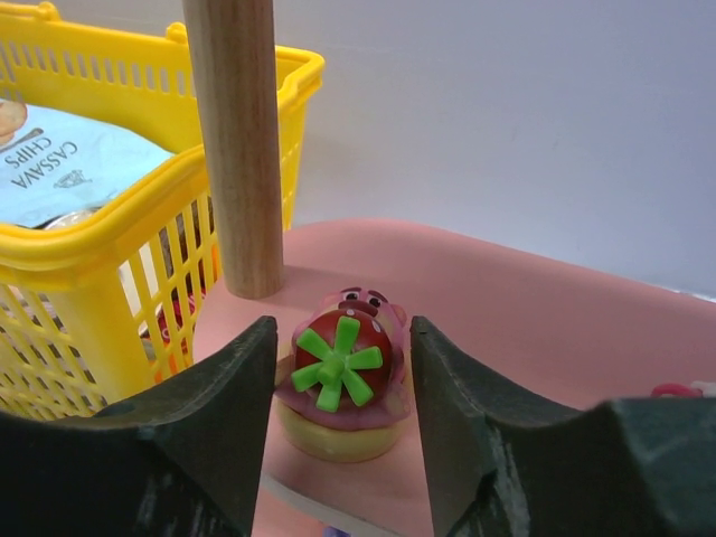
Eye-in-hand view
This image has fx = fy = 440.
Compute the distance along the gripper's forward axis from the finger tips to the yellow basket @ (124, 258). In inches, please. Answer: About 2in along the axis.
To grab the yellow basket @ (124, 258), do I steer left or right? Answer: Left, as far as I can tell.
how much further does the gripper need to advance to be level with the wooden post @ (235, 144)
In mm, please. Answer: I'd say 62mm.
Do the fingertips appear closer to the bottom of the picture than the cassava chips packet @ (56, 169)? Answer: Yes.
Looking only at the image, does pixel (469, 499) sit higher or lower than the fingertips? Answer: In the image, pixel (469, 499) appears lower than the fingertips.
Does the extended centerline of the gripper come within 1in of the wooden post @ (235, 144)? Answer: no
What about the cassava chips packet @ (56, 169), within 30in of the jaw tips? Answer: yes
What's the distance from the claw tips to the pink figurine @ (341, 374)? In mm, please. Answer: That's about 26mm.
